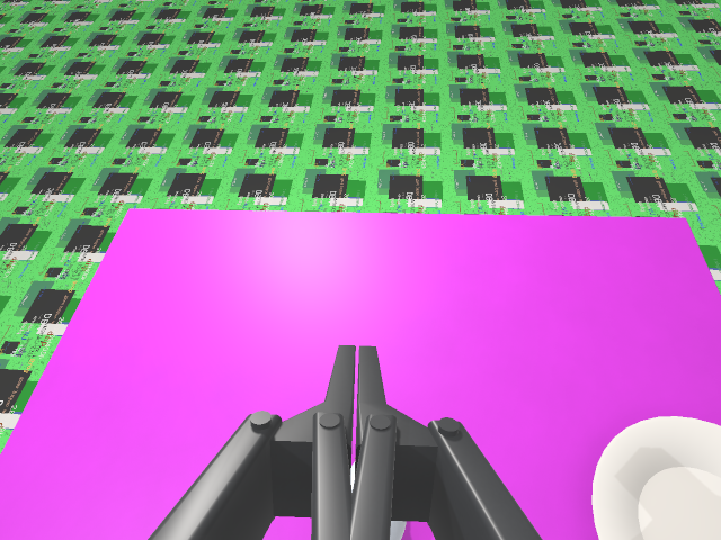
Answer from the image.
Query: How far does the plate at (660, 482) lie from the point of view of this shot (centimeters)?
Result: 31 cm or so.
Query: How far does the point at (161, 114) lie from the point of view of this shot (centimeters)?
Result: 217 cm or so.
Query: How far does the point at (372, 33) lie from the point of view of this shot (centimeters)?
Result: 249 cm or so.
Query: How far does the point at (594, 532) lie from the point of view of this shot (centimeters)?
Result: 30 cm or so.
